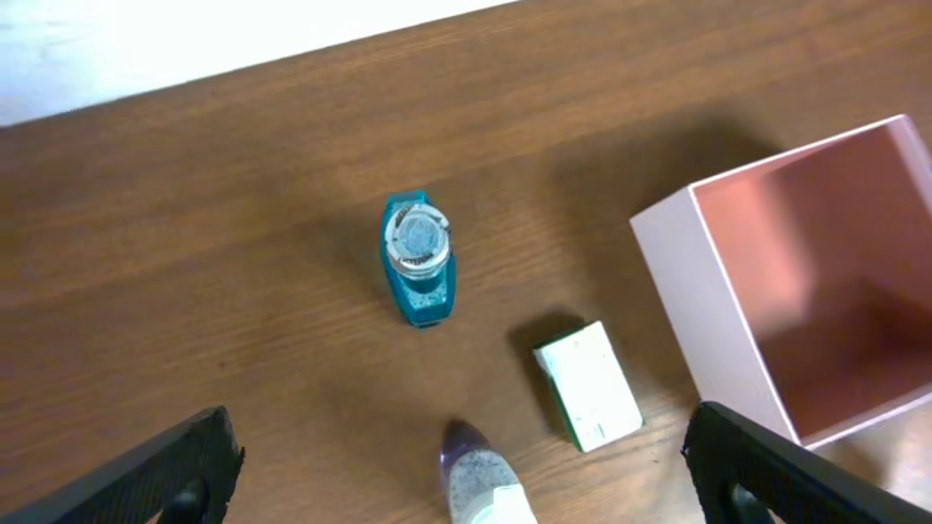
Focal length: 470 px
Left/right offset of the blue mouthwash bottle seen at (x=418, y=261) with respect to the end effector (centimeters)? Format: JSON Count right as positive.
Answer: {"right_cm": -2.2}
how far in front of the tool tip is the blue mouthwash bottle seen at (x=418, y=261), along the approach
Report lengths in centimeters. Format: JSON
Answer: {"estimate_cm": 12.6}
